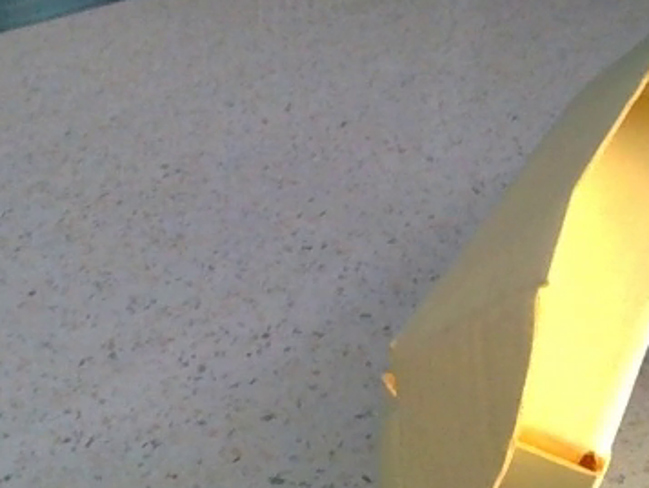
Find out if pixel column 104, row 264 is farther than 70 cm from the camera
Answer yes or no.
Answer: No.
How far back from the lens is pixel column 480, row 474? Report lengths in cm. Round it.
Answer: From the viewpoint of this photo, pixel column 480, row 474 is 12 cm away.
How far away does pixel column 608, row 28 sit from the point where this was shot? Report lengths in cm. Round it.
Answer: Measured from the camera, pixel column 608, row 28 is 54 cm away.
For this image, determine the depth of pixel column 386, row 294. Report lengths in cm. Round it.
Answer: Pixel column 386, row 294 appears at a camera distance of 30 cm.
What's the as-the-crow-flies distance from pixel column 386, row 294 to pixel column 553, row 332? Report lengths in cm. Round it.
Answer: From pixel column 386, row 294 to pixel column 553, row 332 it is 16 cm.
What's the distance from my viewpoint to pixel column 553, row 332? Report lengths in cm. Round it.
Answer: The distance between the lens and pixel column 553, row 332 is 14 cm.
